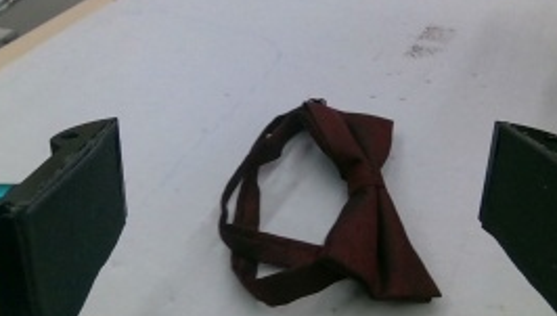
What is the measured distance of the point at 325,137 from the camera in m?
0.248

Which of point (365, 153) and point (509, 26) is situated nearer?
point (365, 153)

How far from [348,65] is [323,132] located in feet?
0.342

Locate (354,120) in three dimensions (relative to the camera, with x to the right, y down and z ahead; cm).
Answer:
(4.5, -2.3, 27.1)

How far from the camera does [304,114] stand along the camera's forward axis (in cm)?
26.2

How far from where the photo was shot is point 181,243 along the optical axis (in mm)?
235

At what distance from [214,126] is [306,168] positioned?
7.0cm

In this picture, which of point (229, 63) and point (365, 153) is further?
point (229, 63)

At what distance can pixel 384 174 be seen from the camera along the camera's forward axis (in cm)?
26.0

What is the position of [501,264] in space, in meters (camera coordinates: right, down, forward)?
(0.103, 0.049, 0.219)

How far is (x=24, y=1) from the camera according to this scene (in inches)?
75.51

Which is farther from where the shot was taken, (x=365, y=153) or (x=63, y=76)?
(x=63, y=76)

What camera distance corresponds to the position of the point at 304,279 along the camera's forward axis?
200 mm

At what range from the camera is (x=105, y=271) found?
22.5 centimetres

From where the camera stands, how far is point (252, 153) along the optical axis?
0.242m

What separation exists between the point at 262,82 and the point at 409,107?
0.336 feet

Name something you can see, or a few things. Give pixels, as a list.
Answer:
- dark maroon bow tie [338,206]

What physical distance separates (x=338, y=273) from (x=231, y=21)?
260mm
